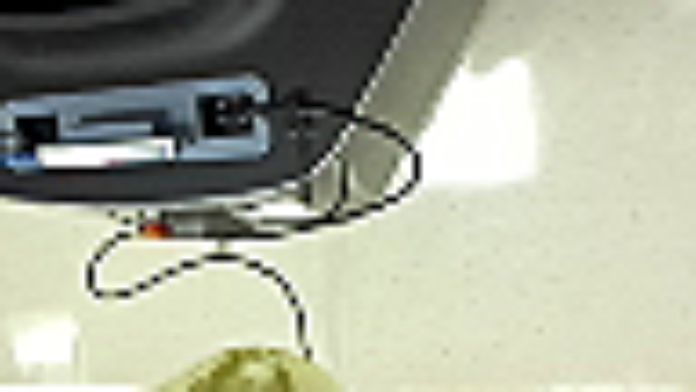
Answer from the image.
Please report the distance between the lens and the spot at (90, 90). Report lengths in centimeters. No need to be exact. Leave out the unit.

46

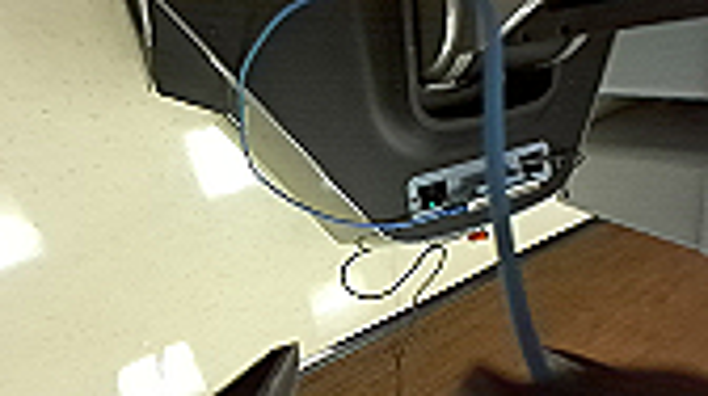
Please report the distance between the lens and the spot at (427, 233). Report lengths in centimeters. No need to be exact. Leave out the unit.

44

